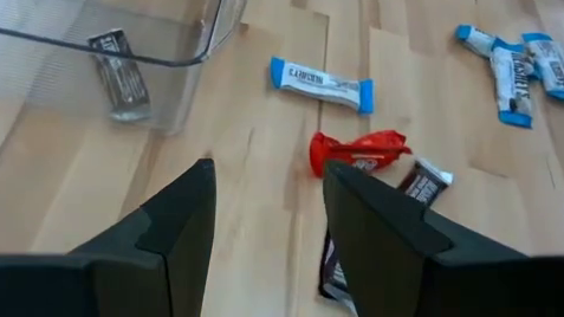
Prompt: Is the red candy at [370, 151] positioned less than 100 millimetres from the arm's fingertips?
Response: no

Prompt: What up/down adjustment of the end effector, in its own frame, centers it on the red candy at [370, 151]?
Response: down 76 millimetres

